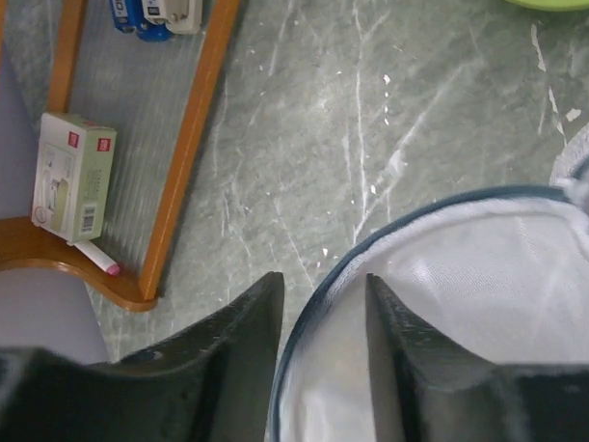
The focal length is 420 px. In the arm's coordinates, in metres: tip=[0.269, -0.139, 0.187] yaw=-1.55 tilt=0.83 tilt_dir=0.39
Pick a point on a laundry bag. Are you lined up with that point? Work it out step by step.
Laundry bag: pixel (531, 267)
Going straight down, the gripper lands at: (424, 226)
Error right in the picture ≈ 0.069 m
Error up in the picture ≈ 0.003 m
Picture right, in the arm's axes = (cos(yaw), sin(yaw)) = (cos(-1.55), sin(-1.55)) = (0.021, -1.000)
Picture up, in the arm's axes = (-sin(yaw), cos(yaw)) = (1.000, 0.021)
Move = error right · picture right + error up · picture up = 0.069 · (0.021, -1.000) + 0.003 · (1.000, 0.021) = (0.004, -0.069) m
New position = tip + move = (0.269, -0.139) + (0.004, -0.069) = (0.273, -0.208) m
Distance to move = √(0.004² + (-0.069)²) = 0.069 m
Lined up (within 0.02 m)? 0.069 ≥ 0.02, so no
